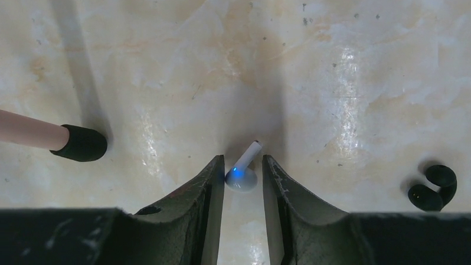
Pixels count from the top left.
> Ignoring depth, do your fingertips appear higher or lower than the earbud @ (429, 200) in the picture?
Higher
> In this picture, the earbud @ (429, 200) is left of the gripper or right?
Right
